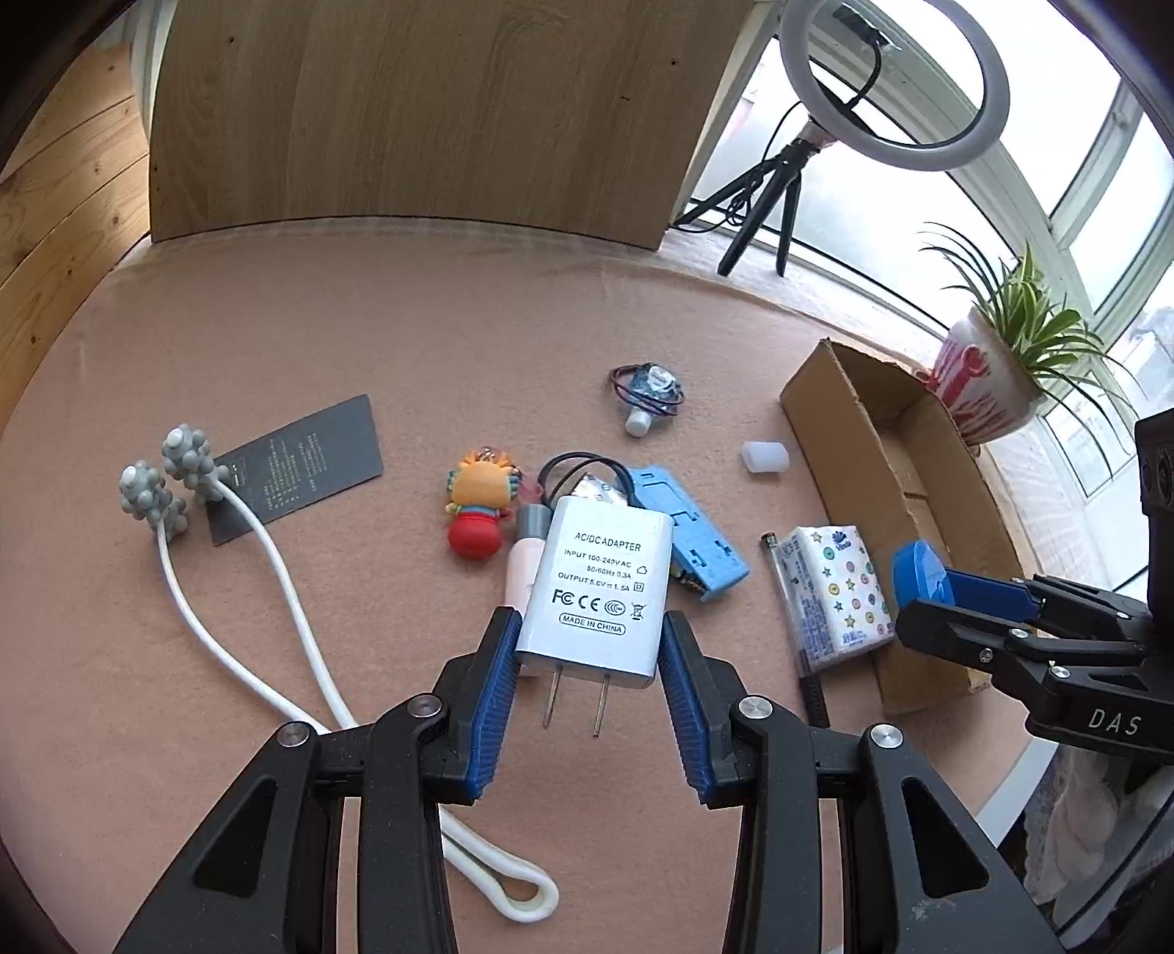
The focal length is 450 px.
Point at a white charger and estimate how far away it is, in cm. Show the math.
Pixel: (601, 584)
Edges: (528, 603), (660, 631)
Size in pixels = √((660 − 528)² + (631 − 603)²) = 135 px
Actual size ≈ 3.4 cm
Distance from the camera = focal length × actual size / size in pixels = 450 × 3.4 / 135 = 11.3 cm
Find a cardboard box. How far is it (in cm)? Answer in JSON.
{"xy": [858, 425], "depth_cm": 24.6}
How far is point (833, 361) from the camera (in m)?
0.27
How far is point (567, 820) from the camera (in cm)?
14.2
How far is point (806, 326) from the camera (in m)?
0.44
